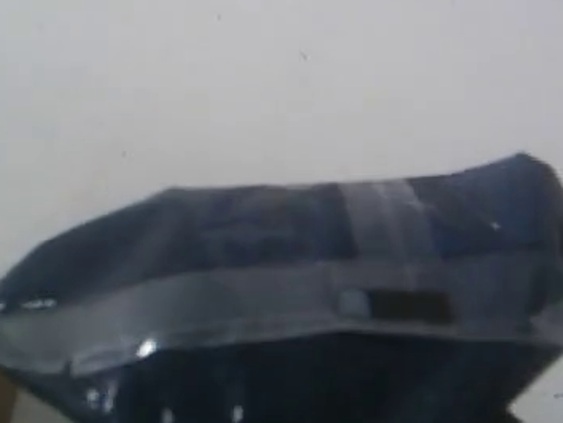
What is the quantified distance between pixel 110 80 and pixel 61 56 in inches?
1.18

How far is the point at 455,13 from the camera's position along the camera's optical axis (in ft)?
1.310

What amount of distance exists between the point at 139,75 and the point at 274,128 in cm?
7.5

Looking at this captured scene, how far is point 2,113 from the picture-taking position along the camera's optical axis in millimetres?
387

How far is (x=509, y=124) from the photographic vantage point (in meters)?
0.377

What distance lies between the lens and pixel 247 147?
37.6cm

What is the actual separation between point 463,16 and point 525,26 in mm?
31

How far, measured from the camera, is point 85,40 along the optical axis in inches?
15.74

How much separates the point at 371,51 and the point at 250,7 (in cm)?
6.8

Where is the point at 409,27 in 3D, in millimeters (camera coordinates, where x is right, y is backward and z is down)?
(65, -397, -94)

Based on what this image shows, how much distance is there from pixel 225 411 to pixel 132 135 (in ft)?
1.046

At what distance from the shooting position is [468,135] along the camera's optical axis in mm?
375

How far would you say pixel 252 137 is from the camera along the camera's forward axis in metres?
0.378

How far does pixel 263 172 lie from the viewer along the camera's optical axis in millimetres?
371

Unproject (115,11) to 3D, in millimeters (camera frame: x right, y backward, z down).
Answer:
(-86, -406, -104)

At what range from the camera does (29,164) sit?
0.376 metres

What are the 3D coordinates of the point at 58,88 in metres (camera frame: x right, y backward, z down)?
(-0.112, -0.391, -0.062)

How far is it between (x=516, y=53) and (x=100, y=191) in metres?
0.215
